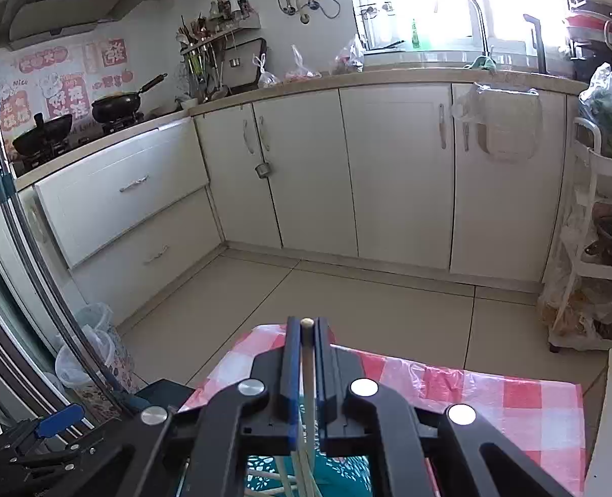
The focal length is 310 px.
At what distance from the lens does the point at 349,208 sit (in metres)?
1.145

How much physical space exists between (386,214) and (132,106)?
48.65 inches

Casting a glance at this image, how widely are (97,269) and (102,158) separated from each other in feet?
1.359

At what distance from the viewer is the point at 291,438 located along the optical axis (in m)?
0.069

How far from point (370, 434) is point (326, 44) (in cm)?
162.6

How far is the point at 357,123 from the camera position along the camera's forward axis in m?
0.957

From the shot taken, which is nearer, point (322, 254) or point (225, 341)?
point (225, 341)

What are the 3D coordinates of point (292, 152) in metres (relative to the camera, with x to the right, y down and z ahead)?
(-0.051, -0.361, 1.130)

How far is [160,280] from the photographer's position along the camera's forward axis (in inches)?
50.30

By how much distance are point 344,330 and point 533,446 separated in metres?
0.815

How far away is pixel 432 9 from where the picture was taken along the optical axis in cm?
103.5

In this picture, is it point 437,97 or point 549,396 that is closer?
point 549,396

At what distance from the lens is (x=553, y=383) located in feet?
0.901

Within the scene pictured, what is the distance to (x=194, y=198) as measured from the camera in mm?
1373

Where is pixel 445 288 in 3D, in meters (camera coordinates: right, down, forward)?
(0.533, 0.152, 1.096)

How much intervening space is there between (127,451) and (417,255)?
3.758ft

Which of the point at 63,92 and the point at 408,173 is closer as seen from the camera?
the point at 408,173

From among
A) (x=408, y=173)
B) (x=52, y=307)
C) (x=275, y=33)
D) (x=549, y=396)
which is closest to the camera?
(x=549, y=396)

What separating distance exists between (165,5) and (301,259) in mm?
1840

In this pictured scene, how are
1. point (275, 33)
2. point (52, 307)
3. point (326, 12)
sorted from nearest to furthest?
point (52, 307)
point (326, 12)
point (275, 33)

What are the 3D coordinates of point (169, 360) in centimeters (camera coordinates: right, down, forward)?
(-49.9, 40.8, 100.4)

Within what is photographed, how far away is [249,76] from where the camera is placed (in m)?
1.446

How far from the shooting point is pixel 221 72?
148.9cm
